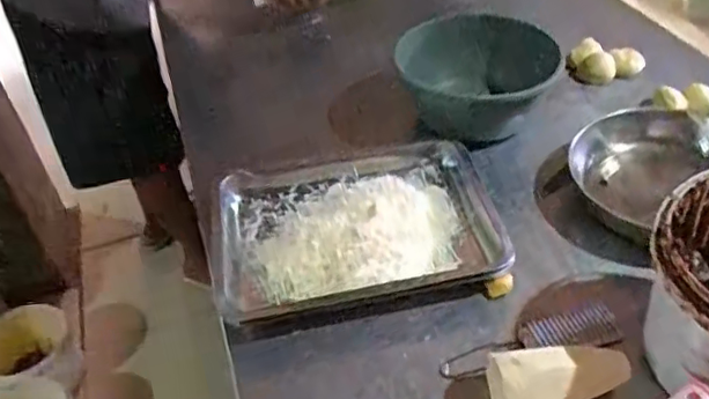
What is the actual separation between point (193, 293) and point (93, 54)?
75.4 centimetres

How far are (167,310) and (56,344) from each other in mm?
307

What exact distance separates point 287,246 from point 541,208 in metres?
0.353

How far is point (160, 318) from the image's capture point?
1924 mm

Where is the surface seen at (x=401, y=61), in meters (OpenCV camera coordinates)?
(0.076, -0.219, 1.028)

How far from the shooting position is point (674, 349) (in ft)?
2.081

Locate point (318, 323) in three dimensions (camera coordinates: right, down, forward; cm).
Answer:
(-4.0, 14.1, 73.6)

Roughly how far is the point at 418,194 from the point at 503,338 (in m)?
0.227

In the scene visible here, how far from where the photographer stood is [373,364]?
0.704 metres

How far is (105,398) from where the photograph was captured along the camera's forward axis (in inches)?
70.41

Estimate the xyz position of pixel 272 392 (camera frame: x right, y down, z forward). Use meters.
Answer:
(-0.087, 0.206, 0.694)

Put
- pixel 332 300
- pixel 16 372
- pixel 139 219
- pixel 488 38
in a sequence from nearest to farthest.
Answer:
pixel 332 300 < pixel 488 38 < pixel 16 372 < pixel 139 219

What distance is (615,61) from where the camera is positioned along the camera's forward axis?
1049 millimetres

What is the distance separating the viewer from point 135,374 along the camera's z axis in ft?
5.800

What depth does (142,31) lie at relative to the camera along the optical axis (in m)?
1.372

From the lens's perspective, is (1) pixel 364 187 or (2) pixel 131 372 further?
(2) pixel 131 372

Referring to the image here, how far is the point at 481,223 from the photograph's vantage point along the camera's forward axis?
831mm

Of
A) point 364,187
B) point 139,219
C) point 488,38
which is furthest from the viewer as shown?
point 139,219

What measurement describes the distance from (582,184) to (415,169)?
0.230 metres

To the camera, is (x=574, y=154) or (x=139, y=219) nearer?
(x=574, y=154)

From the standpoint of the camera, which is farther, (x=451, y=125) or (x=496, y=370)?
(x=451, y=125)

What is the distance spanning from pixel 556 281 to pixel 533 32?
0.490 m

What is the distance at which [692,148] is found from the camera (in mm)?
893
